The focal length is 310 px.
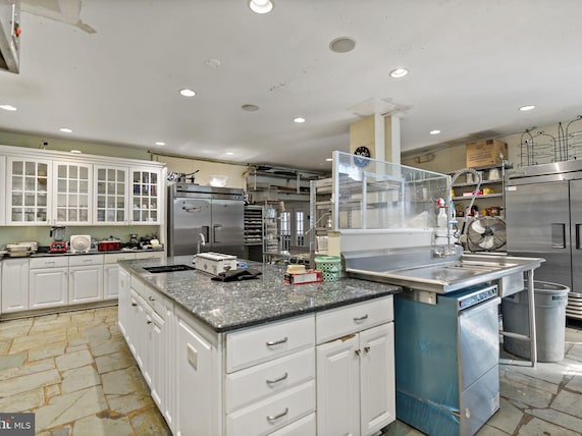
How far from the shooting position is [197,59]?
2551mm

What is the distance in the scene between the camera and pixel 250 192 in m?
6.83

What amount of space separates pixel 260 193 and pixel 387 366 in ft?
18.1

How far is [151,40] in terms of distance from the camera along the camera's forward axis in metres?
2.27

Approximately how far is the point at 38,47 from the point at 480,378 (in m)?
3.84

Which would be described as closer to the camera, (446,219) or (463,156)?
(446,219)

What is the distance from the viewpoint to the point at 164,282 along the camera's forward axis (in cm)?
205

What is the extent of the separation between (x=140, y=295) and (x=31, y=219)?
3407 millimetres

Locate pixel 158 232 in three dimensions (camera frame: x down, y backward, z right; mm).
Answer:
(273, -5660, -2451)

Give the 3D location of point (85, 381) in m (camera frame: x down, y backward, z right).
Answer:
(1.33, -2.48, -1.67)

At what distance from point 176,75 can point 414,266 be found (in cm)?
272

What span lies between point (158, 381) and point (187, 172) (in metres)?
4.78

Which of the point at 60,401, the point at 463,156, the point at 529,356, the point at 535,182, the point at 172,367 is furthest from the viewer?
the point at 463,156

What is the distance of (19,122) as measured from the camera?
4.04m

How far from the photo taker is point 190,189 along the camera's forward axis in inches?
217

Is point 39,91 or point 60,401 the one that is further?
point 39,91

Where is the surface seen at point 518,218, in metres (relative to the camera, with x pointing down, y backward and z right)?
(0.01, -4.12, 3.05)

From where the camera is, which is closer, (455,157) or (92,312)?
(92,312)

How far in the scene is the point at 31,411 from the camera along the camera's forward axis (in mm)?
2097

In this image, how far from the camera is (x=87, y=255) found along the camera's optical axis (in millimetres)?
4550

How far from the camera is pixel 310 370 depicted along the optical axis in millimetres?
1434

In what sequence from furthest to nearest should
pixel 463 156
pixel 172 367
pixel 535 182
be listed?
pixel 463 156 → pixel 535 182 → pixel 172 367

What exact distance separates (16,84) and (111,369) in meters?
2.82
